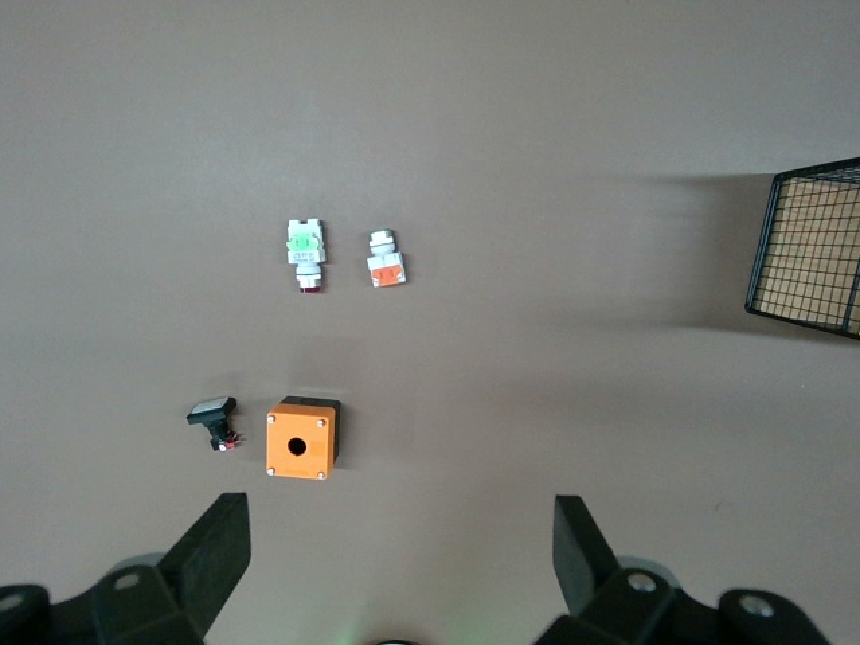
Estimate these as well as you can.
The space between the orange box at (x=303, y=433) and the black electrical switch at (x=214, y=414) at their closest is 6.1 centimetres.
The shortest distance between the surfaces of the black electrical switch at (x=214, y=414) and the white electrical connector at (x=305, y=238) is 16.5 centimetres.
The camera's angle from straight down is 10 degrees.
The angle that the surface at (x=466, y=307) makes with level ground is 0 degrees.
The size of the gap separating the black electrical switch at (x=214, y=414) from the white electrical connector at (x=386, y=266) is 23.2 centimetres.
